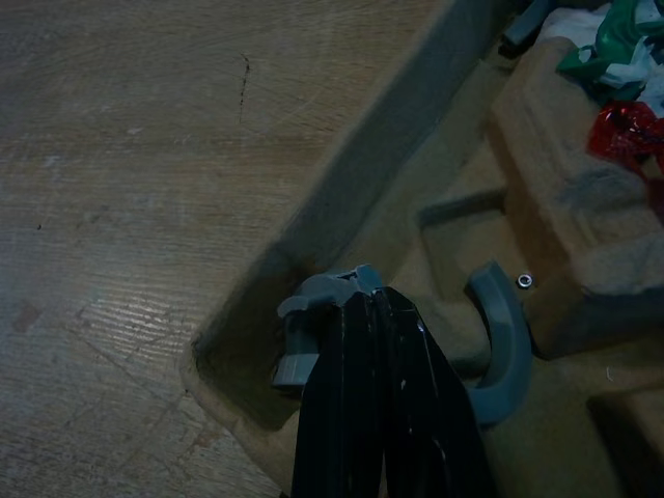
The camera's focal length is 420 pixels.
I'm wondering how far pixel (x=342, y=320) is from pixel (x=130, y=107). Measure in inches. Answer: 9.9
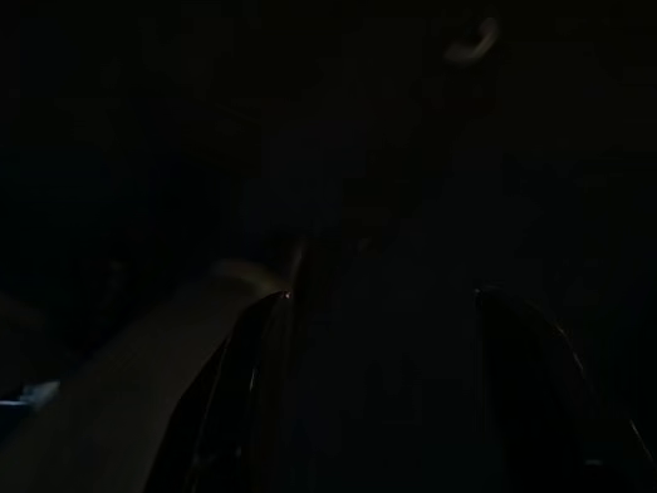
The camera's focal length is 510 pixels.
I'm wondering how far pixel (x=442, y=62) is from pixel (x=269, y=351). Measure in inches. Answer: 22.6
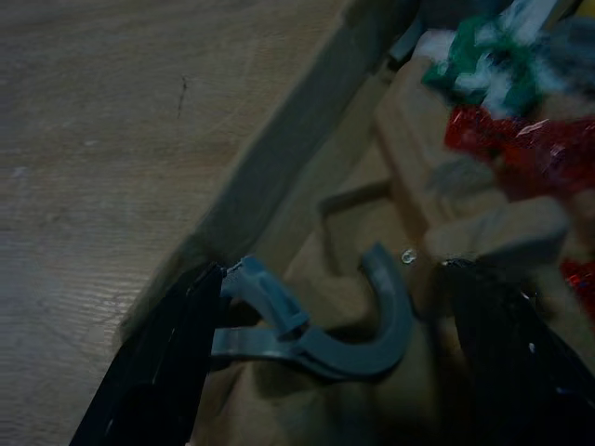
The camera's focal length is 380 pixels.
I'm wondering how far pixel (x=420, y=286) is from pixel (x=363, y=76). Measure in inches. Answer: 4.8
